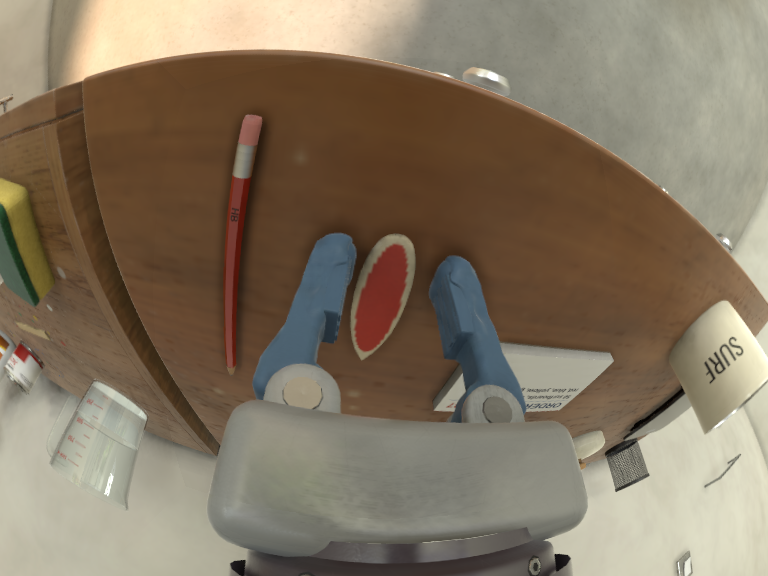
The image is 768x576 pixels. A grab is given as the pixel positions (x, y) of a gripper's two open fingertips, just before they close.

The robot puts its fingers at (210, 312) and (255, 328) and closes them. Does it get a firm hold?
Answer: Yes

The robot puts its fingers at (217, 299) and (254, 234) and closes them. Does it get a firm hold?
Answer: No

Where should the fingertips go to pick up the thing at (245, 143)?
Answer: [[206, 277], [258, 295]]

